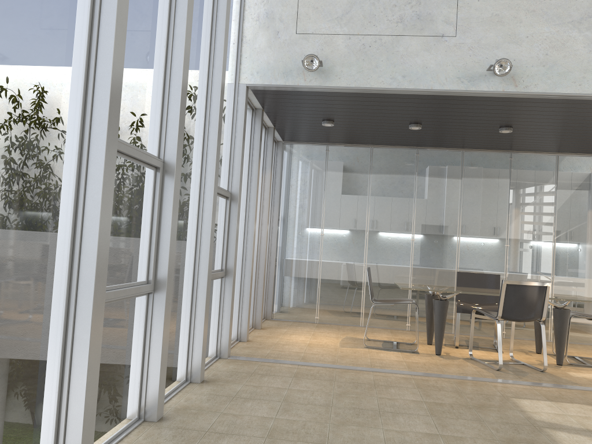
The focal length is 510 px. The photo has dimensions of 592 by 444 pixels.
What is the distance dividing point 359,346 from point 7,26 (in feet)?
16.7

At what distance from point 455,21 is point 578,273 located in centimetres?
434

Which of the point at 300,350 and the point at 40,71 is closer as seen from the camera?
the point at 40,71

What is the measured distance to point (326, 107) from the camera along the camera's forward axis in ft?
18.8

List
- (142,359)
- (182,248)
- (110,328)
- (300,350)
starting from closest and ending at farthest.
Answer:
(110,328) → (142,359) → (182,248) → (300,350)

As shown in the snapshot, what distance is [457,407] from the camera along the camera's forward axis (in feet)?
12.6

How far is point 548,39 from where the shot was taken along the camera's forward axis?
4794mm

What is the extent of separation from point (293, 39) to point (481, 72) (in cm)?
183

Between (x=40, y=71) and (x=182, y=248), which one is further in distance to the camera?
(x=182, y=248)

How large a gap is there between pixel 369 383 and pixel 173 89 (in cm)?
285

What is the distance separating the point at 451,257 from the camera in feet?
24.5

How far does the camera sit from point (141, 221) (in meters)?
3.03

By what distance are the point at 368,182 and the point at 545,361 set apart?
3487 mm

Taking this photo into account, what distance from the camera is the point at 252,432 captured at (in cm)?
308

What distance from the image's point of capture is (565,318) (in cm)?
562

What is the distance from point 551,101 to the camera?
5008 mm

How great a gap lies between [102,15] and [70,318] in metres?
1.37

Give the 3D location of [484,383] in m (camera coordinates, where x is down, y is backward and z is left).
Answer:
(1.46, -4.62, -1.70)

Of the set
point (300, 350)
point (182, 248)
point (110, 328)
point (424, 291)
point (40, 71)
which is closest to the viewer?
point (40, 71)

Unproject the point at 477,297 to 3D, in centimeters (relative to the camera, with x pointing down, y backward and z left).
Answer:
(100, -679, -241)

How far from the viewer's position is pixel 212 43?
4.17 meters

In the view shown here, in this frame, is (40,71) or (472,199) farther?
(472,199)

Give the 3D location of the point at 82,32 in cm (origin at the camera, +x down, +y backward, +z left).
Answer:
(-84, -227, 94)
